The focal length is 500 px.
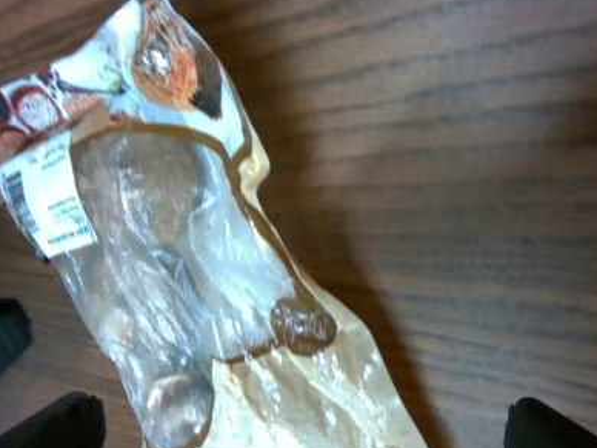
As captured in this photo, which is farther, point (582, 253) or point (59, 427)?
point (582, 253)

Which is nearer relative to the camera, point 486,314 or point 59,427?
point 59,427

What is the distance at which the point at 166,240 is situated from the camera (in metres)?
0.165

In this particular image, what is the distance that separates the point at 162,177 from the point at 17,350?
0.350 ft

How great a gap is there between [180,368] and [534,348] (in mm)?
122

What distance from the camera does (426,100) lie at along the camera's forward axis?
5.63 inches

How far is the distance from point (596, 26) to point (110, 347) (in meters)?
0.189

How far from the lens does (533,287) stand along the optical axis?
14.7 cm

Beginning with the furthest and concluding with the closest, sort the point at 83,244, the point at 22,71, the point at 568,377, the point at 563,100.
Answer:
the point at 22,71 > the point at 83,244 > the point at 568,377 > the point at 563,100

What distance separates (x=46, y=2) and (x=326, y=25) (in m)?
0.113

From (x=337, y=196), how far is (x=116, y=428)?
0.191 metres

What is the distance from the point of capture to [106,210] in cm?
17.0

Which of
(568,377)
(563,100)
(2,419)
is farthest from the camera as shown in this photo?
(2,419)

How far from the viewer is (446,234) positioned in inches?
6.02

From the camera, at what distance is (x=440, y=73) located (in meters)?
0.139

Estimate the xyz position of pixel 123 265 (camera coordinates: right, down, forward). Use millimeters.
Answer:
(-61, 15, 176)

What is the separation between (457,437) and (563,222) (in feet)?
0.289

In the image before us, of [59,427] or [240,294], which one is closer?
[59,427]

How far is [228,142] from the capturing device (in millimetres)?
147

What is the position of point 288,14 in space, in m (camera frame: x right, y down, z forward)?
(-0.003, -0.063, 0.153)

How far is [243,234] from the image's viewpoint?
15.3 centimetres

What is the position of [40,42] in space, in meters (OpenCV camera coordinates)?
(-0.100, -0.071, 0.199)

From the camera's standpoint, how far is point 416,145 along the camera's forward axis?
5.84 inches
